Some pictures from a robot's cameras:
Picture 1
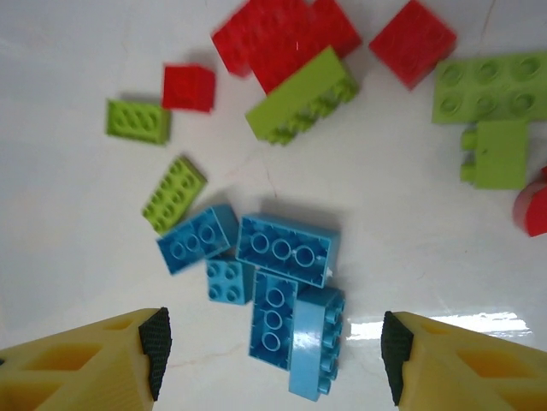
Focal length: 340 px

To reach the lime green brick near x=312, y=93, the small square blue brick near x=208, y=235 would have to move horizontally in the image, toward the right.
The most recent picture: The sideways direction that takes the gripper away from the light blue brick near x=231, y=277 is right.
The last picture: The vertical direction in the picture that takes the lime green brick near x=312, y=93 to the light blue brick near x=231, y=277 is down.
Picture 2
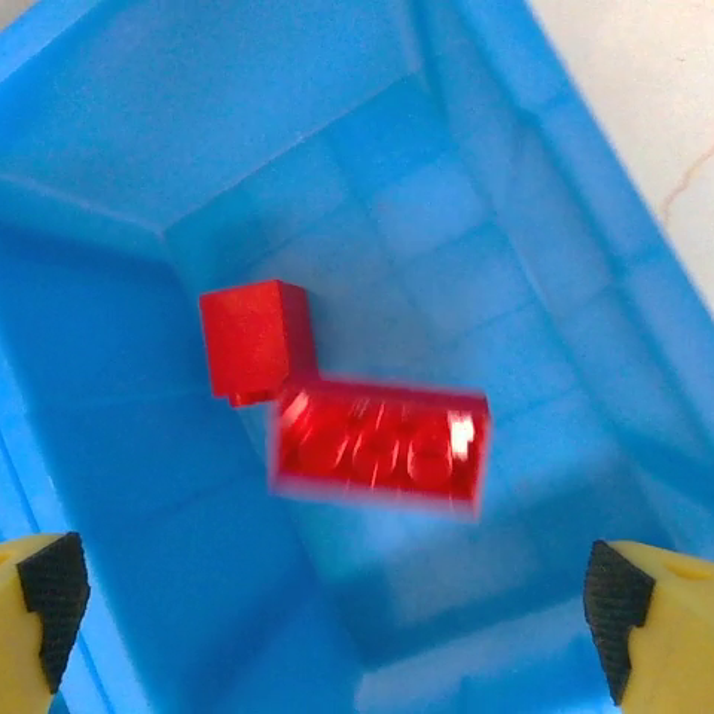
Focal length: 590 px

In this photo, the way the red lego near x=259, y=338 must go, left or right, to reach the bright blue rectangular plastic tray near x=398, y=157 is right.
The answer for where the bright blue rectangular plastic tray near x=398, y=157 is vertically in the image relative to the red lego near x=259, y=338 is up.
